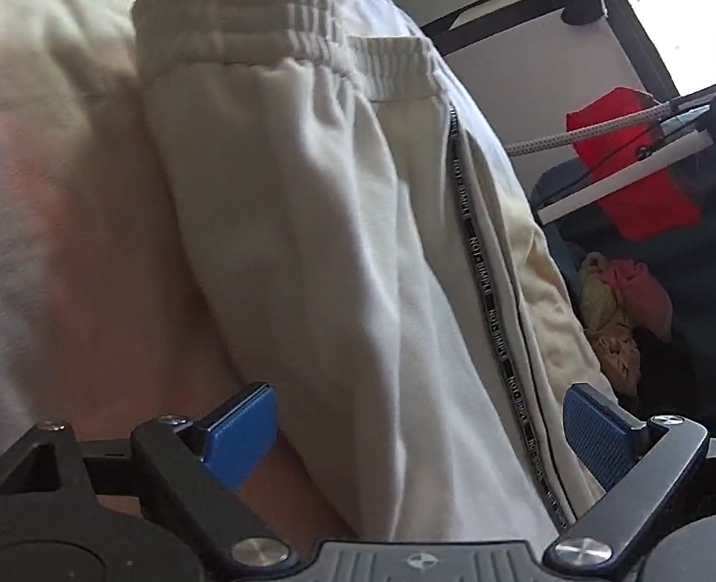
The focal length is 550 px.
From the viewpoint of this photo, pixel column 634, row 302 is 1.31 meters away.
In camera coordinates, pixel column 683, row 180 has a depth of 1.09 meters.
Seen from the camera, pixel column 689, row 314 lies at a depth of 1.46 meters.
